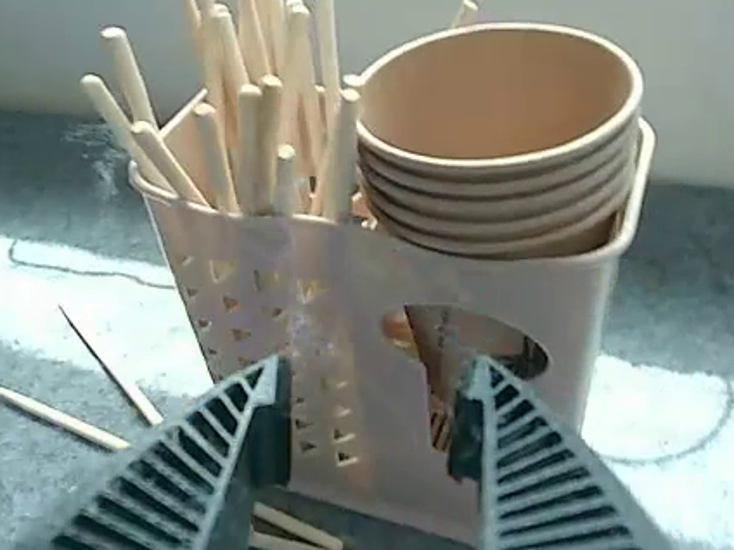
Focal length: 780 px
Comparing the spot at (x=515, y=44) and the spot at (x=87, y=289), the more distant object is the spot at (x=87, y=289).
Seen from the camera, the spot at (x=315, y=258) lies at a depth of 0.218m.
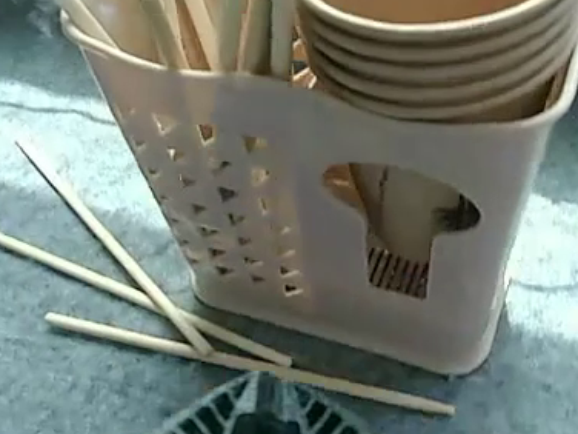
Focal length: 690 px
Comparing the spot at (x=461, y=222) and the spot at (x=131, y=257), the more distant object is the spot at (x=131, y=257).
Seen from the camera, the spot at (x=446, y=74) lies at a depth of 0.163m.
